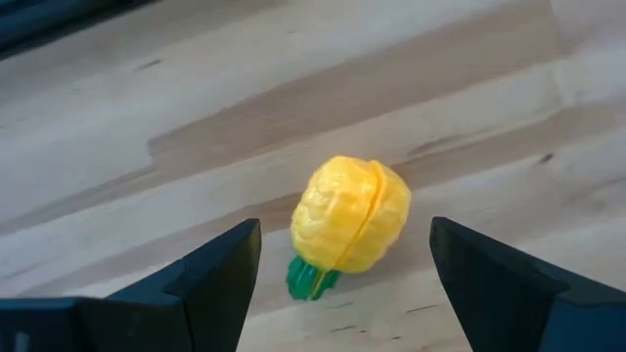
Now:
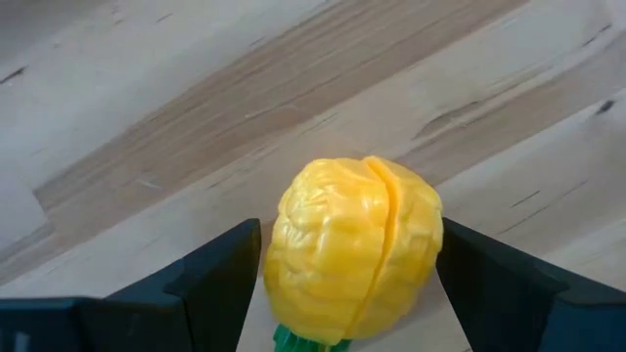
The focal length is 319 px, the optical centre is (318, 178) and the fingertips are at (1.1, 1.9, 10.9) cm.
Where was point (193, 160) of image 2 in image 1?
[257, 141]
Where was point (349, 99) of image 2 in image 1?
[369, 119]
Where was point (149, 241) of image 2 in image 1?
[213, 190]
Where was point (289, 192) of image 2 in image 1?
[318, 172]
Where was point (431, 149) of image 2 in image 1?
[419, 163]
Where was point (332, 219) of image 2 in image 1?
[341, 191]
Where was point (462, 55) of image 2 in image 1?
[452, 103]
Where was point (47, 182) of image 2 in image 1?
[159, 136]
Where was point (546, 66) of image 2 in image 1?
[508, 122]
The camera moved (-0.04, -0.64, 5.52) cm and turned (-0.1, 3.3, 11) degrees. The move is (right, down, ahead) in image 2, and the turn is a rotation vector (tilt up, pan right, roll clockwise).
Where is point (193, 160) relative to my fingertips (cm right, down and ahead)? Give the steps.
In image 1: (257, 141)
Lens distortion: small
Without the rotation = (257, 141) rotated by (0.1, -3.3, -11) degrees = (232, 154)
Parallax in x = 232 - 193 = 39 px
Pixels from centre = 232 - 318 = -86 px
Depth = (focal length · move right - pixels from centre · move ahead) / parallax = (319 · (-0.04) - (-86) · 5.52) / 39 = (-12.76 - (-474.72)) / 39 = 461.96 / 39 = 11.8 cm
Right of the camera = (x - centre x) · depth / focal length = (193 - 318) · 11.8 / 319 = -4.6 cm
Down from the camera = (y - centre y) · depth / focal length = (160 - 178) · 11.8 / 319 = -0.7 cm
From the fingertips = (right, down, depth) - fingertips = (-4.6, -0.7, 11.8) - (1.1, 1.9, 10.9) = (-5.7, -2.6, 0.9) cm
Would closing now pinch that exact spot? no
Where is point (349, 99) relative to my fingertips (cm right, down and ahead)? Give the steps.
In image 1: (369, 119)
Lens distortion: small
Without the rotation = (369, 119) rotated by (0.1, -3.3, -11) degrees = (338, 112)
Parallax in y = 112 - 99 = 13 px
Pixels from centre = 112 - 178 = -66 px
Depth = (focal length · move down - pixels from centre · move ahead) / parallax = (319 · (-0.64) - (-66) · 5.52) / 13 = (-204.16 - (-364.32)) / 13 = 160.16 / 13 = 12.3 cm
Right of the camera = (x - centre x) · depth / focal length = (349 - 318) · 12.3 / 319 = 1.2 cm
Down from the camera = (y - centre y) · depth / focal length = (99 - 178) · 12.3 / 319 = -3.0 cm
From the fingertips = (right, down, depth) - fingertips = (1.2, -3.0, 12.3) - (1.1, 1.9, 10.9) = (0.1, -4.9, 1.4) cm
Would closing now pinch that exact spot? no
